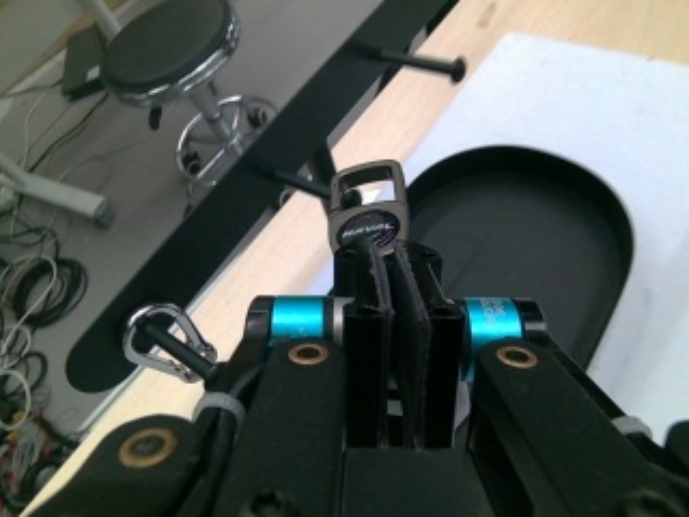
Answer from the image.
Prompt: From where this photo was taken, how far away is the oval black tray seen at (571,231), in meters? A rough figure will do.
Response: Approximately 0.33 m.

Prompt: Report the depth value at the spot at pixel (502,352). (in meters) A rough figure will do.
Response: Approximately 0.07 m.

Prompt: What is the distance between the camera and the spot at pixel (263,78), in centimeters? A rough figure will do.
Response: Approximately 160 cm.

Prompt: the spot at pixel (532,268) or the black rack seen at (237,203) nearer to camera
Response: The black rack seen at (237,203).

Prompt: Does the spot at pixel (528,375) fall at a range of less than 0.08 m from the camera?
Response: Yes.

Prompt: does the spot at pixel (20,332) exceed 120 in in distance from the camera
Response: No.

